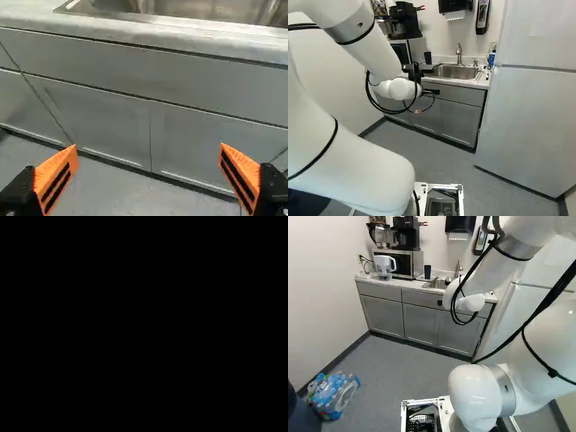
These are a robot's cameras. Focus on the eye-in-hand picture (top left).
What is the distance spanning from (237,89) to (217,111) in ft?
0.30

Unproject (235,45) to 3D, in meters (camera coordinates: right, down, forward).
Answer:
(0.165, -0.112, 0.321)

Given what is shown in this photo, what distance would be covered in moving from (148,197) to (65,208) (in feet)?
1.42

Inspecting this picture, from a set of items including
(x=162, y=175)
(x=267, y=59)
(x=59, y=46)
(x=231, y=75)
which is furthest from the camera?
(x=162, y=175)

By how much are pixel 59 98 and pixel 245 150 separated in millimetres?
655

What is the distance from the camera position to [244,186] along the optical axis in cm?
13.2

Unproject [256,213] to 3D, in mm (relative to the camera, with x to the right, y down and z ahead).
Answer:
(74, 70, 117)

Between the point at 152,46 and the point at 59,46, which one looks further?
the point at 59,46

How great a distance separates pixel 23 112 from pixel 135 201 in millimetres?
721

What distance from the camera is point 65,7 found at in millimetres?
439

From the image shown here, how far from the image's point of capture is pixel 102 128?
0.75 m

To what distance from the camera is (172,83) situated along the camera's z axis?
1.428 ft

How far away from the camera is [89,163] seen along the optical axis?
3.552 feet

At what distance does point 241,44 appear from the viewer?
12.50 inches

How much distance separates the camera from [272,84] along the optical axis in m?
0.35

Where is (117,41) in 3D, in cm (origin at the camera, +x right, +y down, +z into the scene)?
(-5.9, -14.6, 40.0)

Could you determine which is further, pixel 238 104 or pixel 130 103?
pixel 130 103

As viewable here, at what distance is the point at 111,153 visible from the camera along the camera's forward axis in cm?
95.4

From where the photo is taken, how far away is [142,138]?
707 mm

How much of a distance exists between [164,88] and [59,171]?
35.0 centimetres

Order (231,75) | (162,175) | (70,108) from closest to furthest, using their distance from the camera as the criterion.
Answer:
(231,75), (70,108), (162,175)

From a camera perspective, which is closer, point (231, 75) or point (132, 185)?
point (231, 75)

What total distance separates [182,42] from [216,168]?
0.56 m
